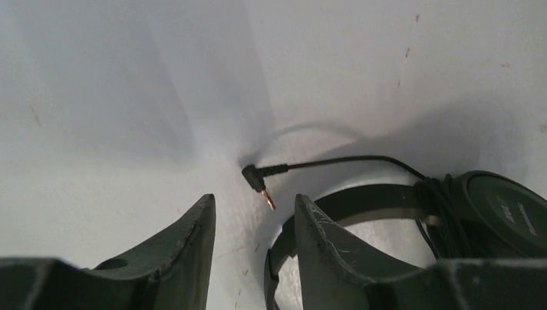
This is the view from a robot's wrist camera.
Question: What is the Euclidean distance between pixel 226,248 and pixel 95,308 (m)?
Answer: ~0.146 meters

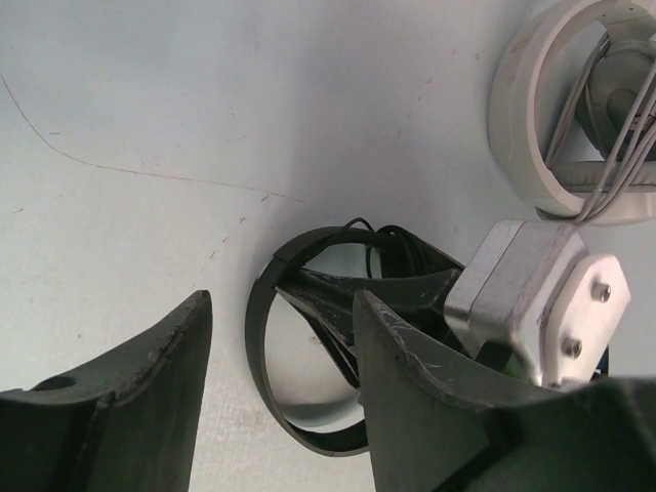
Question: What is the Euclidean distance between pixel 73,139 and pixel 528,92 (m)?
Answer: ~0.303 meters

